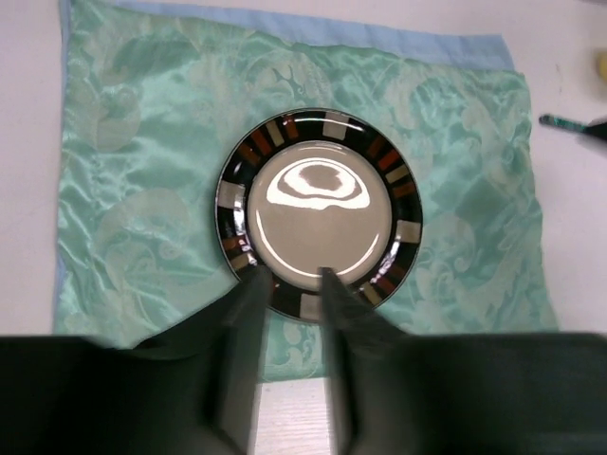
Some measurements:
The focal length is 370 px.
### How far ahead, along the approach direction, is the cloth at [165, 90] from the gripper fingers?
approximately 266 millimetres

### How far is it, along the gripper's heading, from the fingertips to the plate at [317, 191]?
approximately 204 millimetres

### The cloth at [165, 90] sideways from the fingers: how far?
left: 136 millimetres

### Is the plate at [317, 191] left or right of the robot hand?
right

